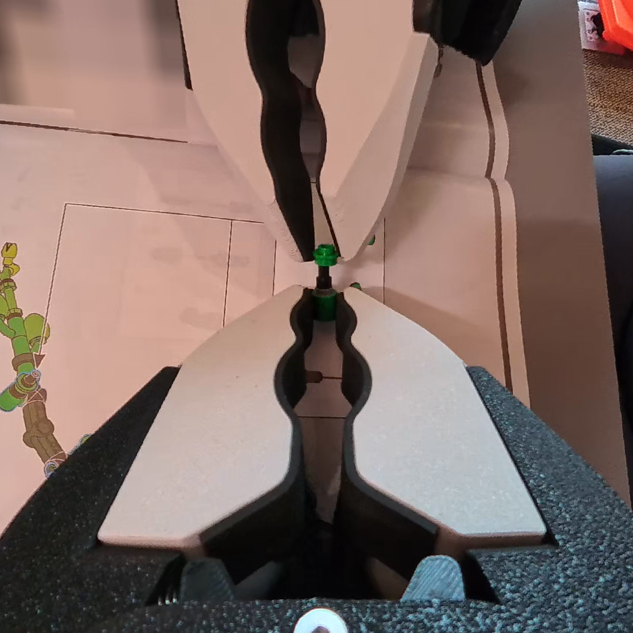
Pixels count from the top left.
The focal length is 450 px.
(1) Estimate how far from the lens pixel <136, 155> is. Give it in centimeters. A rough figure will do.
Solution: approx. 15 cm
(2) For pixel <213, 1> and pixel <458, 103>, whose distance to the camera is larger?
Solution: pixel <458, 103>
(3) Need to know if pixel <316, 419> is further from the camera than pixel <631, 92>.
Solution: no
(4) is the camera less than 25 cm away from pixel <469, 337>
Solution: yes
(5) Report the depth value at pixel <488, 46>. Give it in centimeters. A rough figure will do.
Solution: approx. 13 cm
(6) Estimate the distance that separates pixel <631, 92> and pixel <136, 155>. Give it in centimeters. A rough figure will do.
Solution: approx. 138 cm
